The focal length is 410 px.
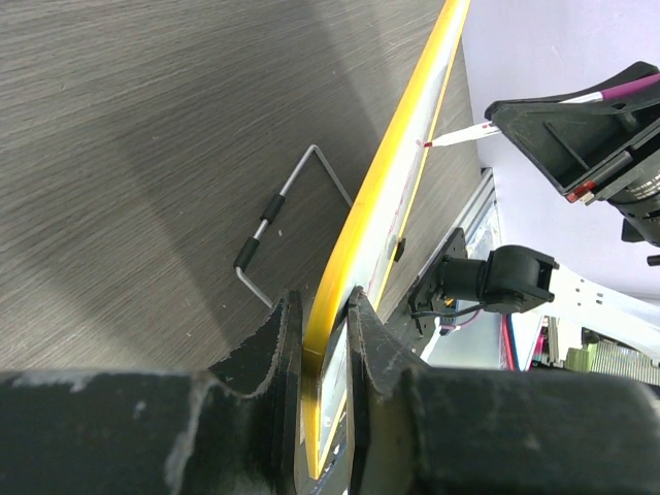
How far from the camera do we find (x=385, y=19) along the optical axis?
458 mm

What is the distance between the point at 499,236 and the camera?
849 millimetres

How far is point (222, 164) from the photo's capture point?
0.295 metres

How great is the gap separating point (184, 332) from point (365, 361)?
8.93 inches

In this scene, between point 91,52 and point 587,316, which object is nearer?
point 91,52

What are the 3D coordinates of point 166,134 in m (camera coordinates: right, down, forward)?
(-0.106, -0.074, 0.260)

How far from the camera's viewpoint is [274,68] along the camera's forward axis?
0.330m

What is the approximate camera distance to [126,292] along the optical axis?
24.5 centimetres

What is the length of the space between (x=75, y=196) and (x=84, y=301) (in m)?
0.059

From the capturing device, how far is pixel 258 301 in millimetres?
331

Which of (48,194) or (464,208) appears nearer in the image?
(48,194)

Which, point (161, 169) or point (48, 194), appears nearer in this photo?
point (48, 194)

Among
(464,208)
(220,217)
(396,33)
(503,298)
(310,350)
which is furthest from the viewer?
(464,208)

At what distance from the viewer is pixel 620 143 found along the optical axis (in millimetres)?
281

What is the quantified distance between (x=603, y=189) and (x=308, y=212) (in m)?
0.235

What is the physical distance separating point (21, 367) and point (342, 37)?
0.375 meters

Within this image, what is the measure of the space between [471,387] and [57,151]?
24.6cm

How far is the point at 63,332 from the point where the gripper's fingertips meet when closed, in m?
0.162

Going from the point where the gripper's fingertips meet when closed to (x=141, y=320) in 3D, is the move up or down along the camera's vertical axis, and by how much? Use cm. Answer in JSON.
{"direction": "down", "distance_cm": 2.6}

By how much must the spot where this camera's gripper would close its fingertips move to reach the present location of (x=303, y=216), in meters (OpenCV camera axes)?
(-0.021, -0.049, 0.219)

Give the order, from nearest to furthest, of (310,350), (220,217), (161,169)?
1. (310,350)
2. (161,169)
3. (220,217)

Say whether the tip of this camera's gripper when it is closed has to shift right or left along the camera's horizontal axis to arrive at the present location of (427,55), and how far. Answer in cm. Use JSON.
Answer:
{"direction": "right", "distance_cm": 4.3}

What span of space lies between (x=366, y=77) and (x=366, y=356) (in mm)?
406

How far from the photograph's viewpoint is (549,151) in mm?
299

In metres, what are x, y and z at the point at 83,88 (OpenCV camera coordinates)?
(-0.136, -0.089, 0.220)

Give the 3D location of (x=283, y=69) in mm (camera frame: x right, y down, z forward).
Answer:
(-40, -151, 337)

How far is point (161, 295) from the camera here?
0.264m
